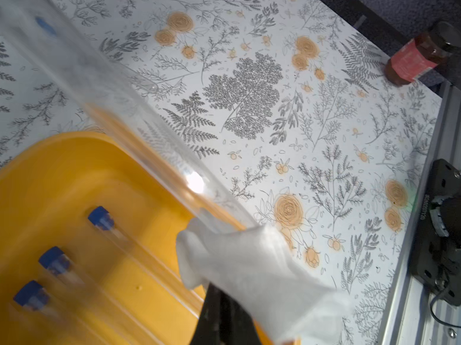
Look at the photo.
The camera is separated from the yellow tray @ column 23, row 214 by 16.5 cm.
To bring the tool in line with the yellow tray, nudge it left.
In the left-right direction, the test tube @ column 108, row 311 is displaced from the claw by 9.8 cm to the left.
